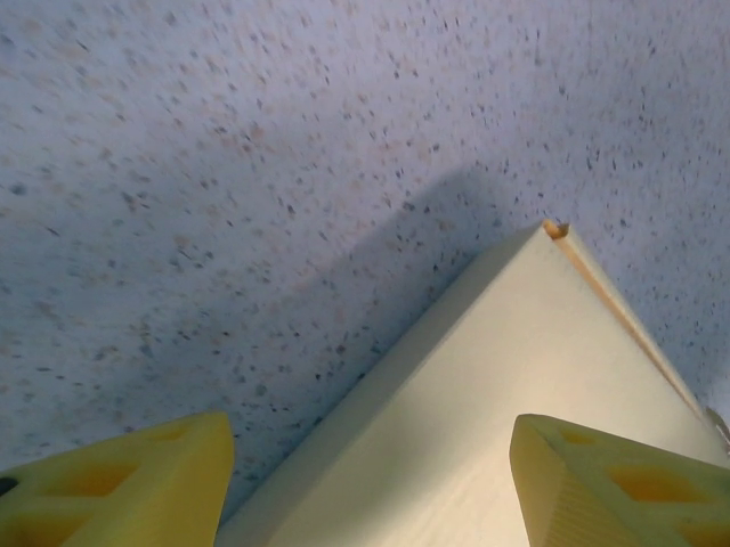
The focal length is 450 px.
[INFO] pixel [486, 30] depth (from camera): 193mm
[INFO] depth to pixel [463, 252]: 173mm
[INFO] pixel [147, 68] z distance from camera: 140mm
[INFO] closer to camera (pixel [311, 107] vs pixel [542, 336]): pixel [542, 336]
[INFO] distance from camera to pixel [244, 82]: 151mm
